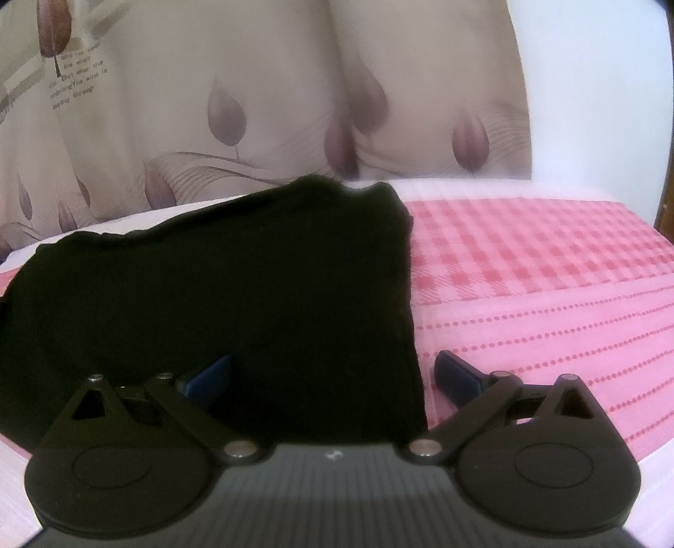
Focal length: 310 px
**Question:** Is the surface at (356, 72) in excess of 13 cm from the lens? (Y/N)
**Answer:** Y

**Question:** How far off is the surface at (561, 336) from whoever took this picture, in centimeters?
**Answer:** about 14.8 cm

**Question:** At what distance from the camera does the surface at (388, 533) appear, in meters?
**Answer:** about 0.036 m

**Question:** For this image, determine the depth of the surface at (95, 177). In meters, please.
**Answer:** about 0.357 m

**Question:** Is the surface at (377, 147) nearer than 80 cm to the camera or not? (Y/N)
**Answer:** Y

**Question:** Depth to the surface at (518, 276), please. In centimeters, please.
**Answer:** about 19.8 cm

